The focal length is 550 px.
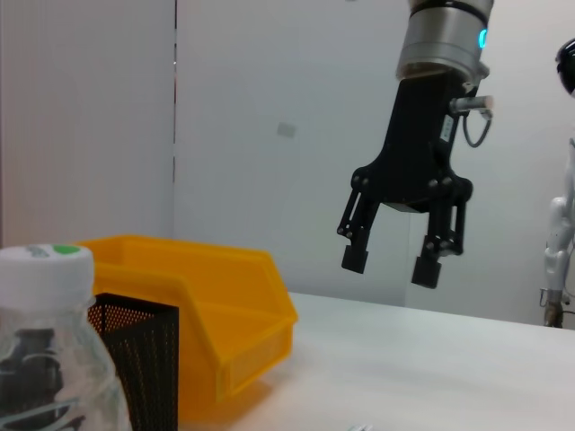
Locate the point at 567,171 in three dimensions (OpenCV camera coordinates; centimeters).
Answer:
(98.2, -16.1, 190.2)

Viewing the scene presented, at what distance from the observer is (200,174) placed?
3.007 ft

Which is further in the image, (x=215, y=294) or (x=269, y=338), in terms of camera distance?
(x=215, y=294)

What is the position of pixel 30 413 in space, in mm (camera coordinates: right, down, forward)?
(-80, 63, 177)

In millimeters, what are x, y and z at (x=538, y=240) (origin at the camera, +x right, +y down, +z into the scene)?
(1114, 98, 2395)

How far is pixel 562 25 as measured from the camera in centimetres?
232.1

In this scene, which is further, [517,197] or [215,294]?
[517,197]

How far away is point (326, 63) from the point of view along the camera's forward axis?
0.847 m

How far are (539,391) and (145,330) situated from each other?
38.3cm

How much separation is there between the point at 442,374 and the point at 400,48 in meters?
0.490

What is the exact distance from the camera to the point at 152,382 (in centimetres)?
34.8

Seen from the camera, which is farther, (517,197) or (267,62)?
(517,197)

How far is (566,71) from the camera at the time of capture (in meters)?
1.791

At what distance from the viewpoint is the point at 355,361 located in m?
0.577

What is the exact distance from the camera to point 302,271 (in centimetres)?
88.7

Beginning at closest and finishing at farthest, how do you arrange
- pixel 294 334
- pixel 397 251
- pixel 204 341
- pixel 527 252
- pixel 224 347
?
1. pixel 204 341
2. pixel 224 347
3. pixel 294 334
4. pixel 397 251
5. pixel 527 252

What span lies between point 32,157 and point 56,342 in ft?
1.523

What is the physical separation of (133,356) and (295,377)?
0.234 meters

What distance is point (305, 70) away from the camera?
855mm

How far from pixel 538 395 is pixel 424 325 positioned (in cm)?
21.2

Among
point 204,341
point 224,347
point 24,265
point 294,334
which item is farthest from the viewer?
point 294,334

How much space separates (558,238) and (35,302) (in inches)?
86.81

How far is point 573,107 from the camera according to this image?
232.4 centimetres
